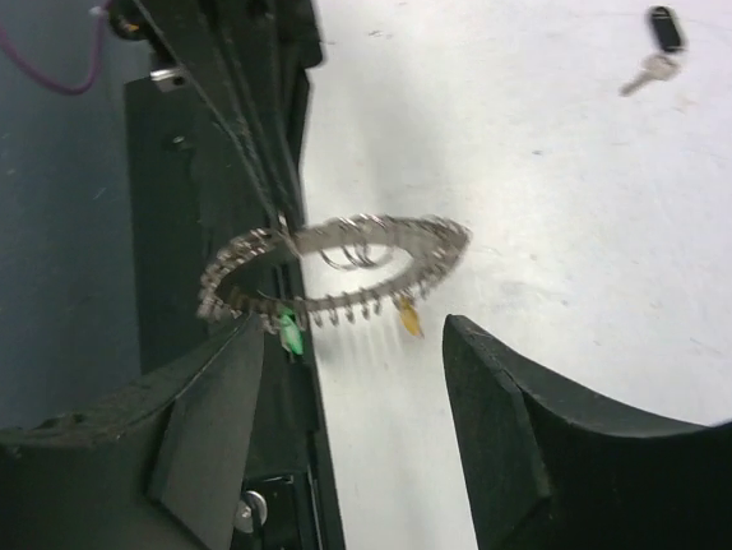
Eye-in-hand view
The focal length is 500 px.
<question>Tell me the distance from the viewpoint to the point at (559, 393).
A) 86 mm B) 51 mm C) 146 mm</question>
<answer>A) 86 mm</answer>
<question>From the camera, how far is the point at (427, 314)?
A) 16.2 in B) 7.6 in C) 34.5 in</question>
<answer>A) 16.2 in</answer>
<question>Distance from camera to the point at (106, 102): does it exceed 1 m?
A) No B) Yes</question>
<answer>A) No</answer>
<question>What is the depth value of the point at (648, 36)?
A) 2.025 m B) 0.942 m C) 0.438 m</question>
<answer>C) 0.438 m</answer>
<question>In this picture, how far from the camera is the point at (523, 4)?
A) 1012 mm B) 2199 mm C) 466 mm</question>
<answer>C) 466 mm</answer>
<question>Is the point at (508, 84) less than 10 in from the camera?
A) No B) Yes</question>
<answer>A) No</answer>
